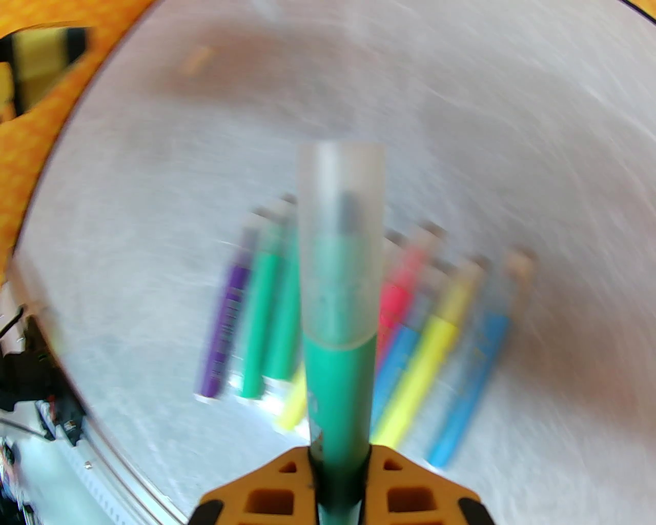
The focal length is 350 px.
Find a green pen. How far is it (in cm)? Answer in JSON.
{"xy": [340, 176], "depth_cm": 5.5}
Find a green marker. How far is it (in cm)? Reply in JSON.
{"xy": [285, 328], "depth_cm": 20.6}
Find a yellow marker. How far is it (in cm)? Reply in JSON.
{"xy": [441, 332], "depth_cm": 18.0}
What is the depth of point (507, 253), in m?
0.183
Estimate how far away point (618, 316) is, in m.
0.154
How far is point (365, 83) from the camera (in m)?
0.225
